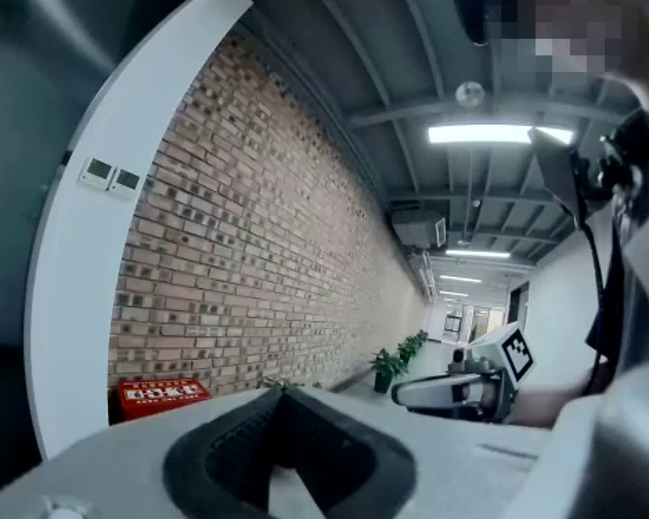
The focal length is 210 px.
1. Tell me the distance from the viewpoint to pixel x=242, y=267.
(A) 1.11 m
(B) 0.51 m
(A) 1.11 m
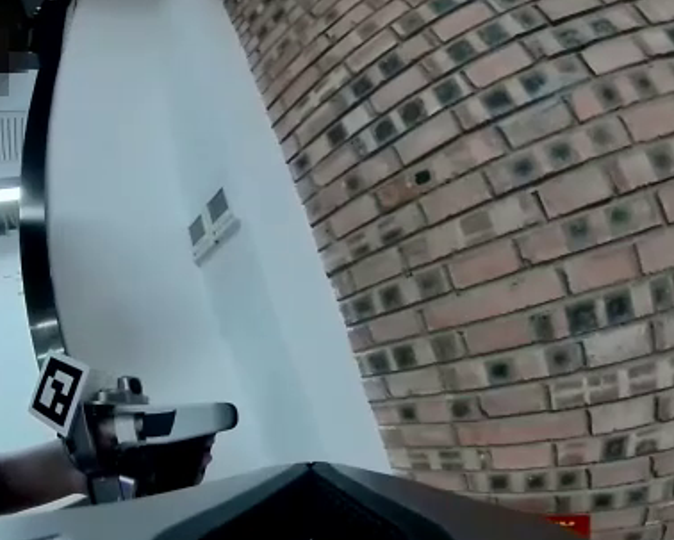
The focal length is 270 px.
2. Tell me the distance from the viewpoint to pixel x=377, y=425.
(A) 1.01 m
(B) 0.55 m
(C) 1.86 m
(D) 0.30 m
(B) 0.55 m
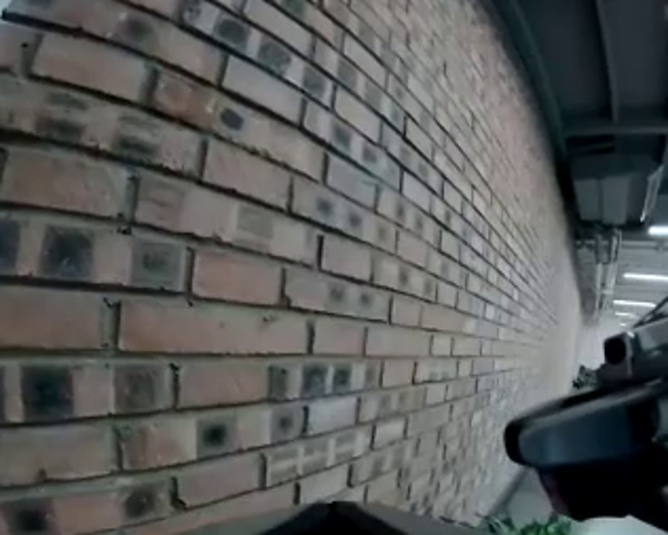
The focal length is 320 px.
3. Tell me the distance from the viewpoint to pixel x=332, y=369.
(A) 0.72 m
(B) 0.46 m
(B) 0.46 m
